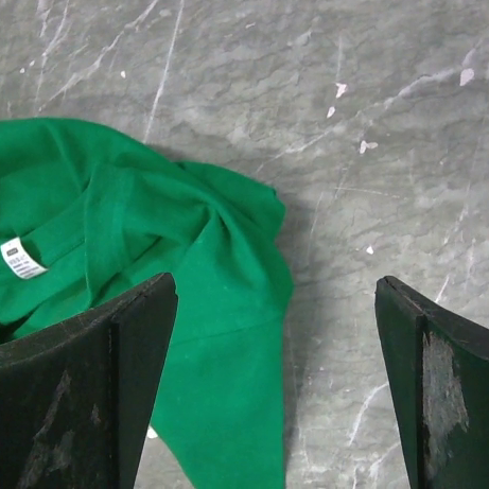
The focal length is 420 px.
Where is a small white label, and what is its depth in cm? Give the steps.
Pixel: (15, 256)
Edge pixels: (5, 243), (35, 276)
Size in the image = √((35 - 5)² + (276 - 243)²) = 45 px
Physical size ≈ 3.0 cm
Distance = focal length · physical size / size in the image = 420 · 3.0 / 45 = 28.0 cm
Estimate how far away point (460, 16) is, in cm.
25.5
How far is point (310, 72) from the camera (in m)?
0.278
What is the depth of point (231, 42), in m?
0.290
